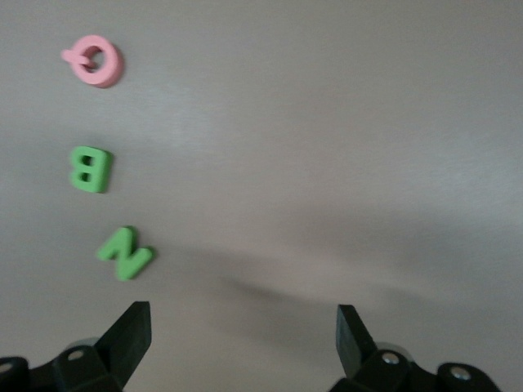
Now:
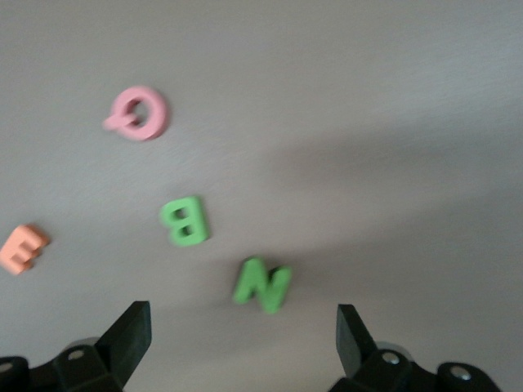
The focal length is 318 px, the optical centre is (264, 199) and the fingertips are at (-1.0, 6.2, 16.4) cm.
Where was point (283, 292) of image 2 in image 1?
[138, 268]
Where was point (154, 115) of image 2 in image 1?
[106, 69]
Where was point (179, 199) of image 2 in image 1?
[92, 148]
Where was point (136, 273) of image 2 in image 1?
[28, 191]
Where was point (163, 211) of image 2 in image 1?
[74, 150]
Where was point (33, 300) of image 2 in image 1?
out of view
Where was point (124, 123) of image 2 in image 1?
[79, 62]
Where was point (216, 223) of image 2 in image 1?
[114, 183]
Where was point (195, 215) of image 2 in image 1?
[99, 168]
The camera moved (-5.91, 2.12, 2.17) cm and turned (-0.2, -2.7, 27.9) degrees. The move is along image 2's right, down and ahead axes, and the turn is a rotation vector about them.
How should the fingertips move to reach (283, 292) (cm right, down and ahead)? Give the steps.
Same point in image 1: (138, 268)
Lens distortion: small
Corrected for the turn = (138, 268) rotated by (0.2, 2.7, -27.9) degrees = (200, 313)
Shift in x = 200 - 283 = -83 px
Pixels from centre = 200 - 264 = -64 px
Depth = (focal length * move right - pixels from centre * move ahead) / shift = (318 * (-5.91) - (-64) * 2.17) / (-83) = (-1879.38 - (-138.88)) / (-83) = -1740.5 / (-83) = 21.0 cm
Right of the camera = (x - centre x) * depth / focal length = (283 - 264) * 21.0 / 318 = 1.3 cm
Down from the camera = (y - centre y) * depth / focal length = (292 - 199) * 21.0 / 318 = 6.1 cm
Offset = (right, down, depth) - fingertips = (1.3, 6.1, 21.0) - (-1.0, 6.2, 16.4) = (2.3, -0.1, 4.6) cm
Would closing now pinch that exact spot? no
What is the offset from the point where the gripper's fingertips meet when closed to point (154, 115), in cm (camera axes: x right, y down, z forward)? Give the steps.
Same point in image 1: (106, 69)
Lens distortion: small
Corrected for the turn = (106, 69) rotated by (0.2, 2.7, -27.9) degrees = (82, 154)
Shift in x = 82 - 154 = -72 px
Pixels from centre = 82 - 264 = -182 px
Depth = (focal length * move right - pixels from centre * move ahead) / shift = (318 * (-5.91) - (-182) * 2.17) / (-72) = (-1879.38 - (-394.94)) / (-72) = -1484.44 / (-72) = 20.6 cm
Right of the camera = (x - centre x) * depth / focal length = (154 - 264) * 20.6 / 318 = -7.1 cm
Down from the camera = (y - centre y) * depth / focal length = (115 - 199) * 20.6 / 318 = -5.4 cm
Offset = (right, down, depth) - fingertips = (-7.1, -5.4, 20.6) - (-1.0, 6.2, 16.4) = (-6.1, -11.6, 4.2) cm
Would closing now pinch that exact spot? no
